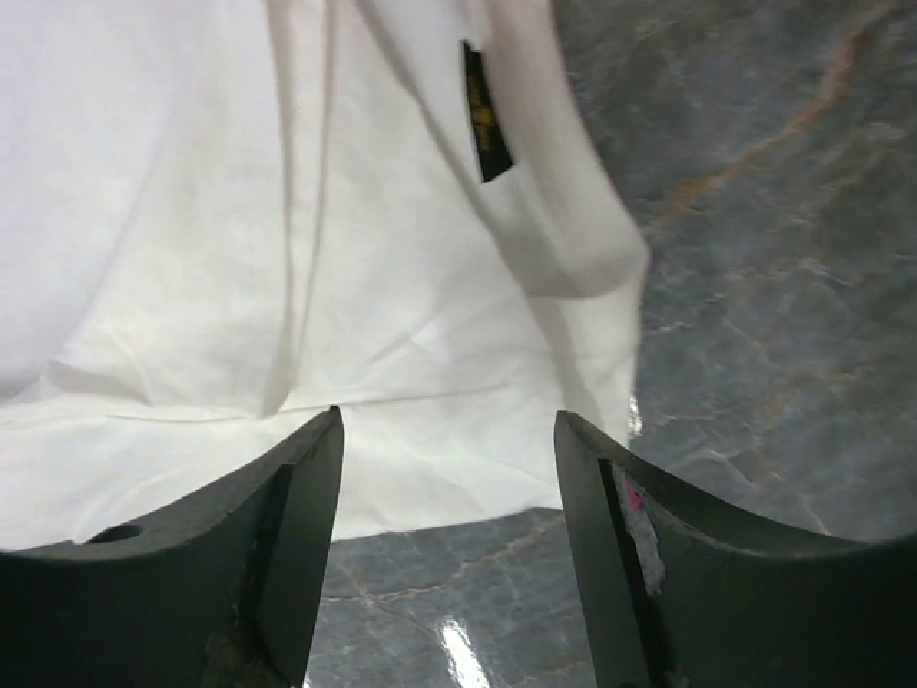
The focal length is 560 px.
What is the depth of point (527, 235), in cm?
21.0
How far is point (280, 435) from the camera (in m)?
0.241
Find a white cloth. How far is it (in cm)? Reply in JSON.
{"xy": [255, 237], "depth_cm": 20.9}
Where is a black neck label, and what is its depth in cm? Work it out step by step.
Pixel: (495, 158)
Edge pixels: (472, 49), (498, 175)
Apparent size = sqrt((498 - 472)**2 + (175 - 49)**2) = 129 px
Physical size ~ 4.3 cm
Distance = focal length * physical size / apparent size = 560 * 4.3 / 129 = 18.7 cm
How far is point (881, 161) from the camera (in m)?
0.192
